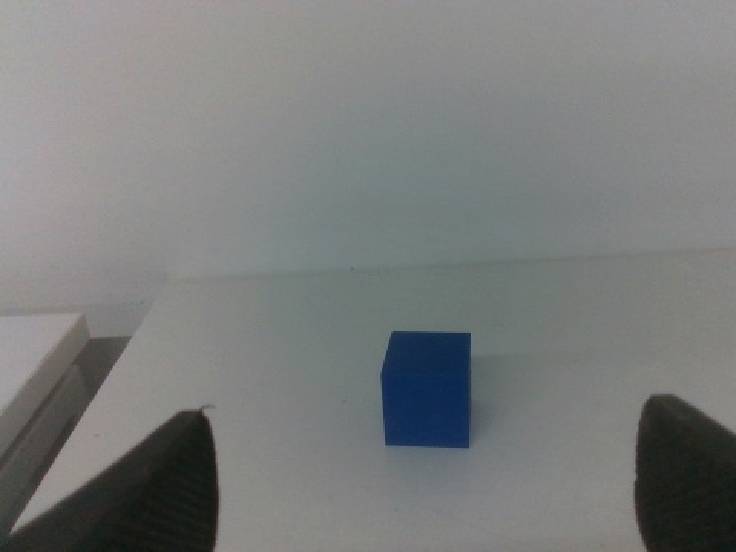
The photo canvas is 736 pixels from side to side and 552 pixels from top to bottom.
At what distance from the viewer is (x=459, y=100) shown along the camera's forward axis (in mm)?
571

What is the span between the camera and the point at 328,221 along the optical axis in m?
0.623

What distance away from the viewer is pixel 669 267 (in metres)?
0.602

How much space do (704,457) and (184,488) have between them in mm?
74

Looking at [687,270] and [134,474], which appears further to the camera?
[687,270]

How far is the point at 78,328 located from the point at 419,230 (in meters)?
0.299

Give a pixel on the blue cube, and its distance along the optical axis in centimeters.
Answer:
(427, 390), 39.5 centimeters

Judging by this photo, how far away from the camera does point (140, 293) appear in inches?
26.05

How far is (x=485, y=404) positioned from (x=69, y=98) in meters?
0.414

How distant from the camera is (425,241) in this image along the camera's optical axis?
628 mm

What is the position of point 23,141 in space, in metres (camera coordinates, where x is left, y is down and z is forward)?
(0.288, -0.112, 0.600)

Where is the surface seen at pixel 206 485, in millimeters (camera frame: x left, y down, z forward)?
(26, 34, 115)

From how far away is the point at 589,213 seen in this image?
612 mm

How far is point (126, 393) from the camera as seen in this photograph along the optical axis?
1.611 feet

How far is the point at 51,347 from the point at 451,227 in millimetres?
341

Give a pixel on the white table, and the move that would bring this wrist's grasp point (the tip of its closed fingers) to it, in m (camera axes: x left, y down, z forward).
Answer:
(680, 330), offset (-0.222, 0.009, 0.390)

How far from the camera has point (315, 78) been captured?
568 mm

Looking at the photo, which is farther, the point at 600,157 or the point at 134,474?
the point at 600,157
